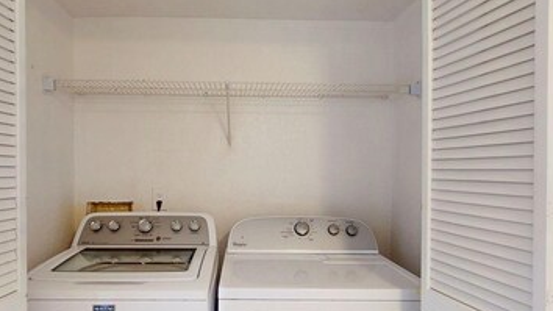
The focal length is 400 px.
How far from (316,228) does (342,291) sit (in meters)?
0.76

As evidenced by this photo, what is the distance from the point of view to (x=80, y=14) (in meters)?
2.39

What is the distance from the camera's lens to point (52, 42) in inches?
84.3

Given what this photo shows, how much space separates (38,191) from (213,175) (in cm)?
98

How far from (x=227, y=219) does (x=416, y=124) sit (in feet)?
4.03

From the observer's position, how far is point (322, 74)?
8.43 feet

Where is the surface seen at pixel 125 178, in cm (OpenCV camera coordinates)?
(-95, 15, 245)

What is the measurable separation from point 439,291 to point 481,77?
2.27 ft

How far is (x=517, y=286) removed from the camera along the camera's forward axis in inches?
41.5

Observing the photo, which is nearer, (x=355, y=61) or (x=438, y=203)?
(x=438, y=203)

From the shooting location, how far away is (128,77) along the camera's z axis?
8.03 feet

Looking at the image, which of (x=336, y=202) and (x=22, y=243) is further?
(x=336, y=202)

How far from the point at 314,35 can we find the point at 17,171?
1.86 meters

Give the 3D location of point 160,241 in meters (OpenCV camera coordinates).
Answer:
(-0.65, 0.48, 2.18)

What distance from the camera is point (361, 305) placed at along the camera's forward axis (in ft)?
5.12

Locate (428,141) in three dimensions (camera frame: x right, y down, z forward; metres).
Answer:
(0.51, -0.04, 1.43)

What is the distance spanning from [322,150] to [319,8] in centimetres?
83

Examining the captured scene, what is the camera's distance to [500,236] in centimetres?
112

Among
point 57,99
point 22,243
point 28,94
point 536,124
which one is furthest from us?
point 57,99

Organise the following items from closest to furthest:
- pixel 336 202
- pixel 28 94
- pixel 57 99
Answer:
1. pixel 28 94
2. pixel 57 99
3. pixel 336 202

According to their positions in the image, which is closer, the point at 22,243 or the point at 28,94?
the point at 22,243

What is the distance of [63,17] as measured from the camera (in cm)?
228

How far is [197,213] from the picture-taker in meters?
2.32
